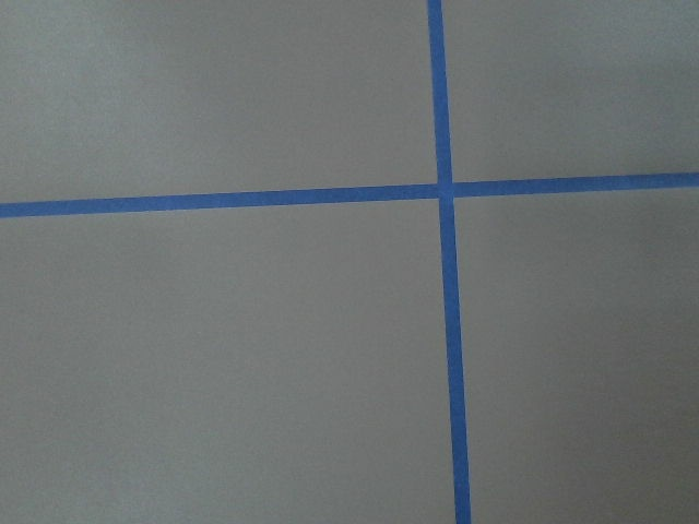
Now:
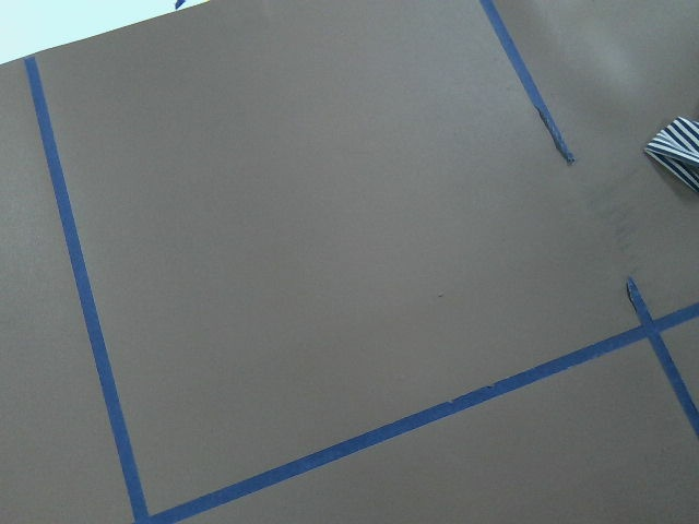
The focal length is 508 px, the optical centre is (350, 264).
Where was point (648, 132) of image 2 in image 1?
out of view
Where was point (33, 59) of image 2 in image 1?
out of view
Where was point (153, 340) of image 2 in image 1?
[461, 29]
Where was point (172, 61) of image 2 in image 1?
out of view
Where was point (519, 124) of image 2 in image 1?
out of view
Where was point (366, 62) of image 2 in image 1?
out of view
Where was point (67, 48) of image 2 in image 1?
out of view
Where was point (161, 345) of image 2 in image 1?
[467, 37]
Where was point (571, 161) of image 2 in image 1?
out of view
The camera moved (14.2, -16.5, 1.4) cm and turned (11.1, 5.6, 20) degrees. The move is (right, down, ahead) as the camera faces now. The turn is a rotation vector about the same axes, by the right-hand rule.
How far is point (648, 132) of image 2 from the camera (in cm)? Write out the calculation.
Same point in image 1: out of view, so can't triangulate
Depth by eye ≈ 43.1 cm
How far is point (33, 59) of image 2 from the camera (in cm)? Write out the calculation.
Same point in image 1: out of view, so can't triangulate
Depth by eye ≈ 43.9 cm
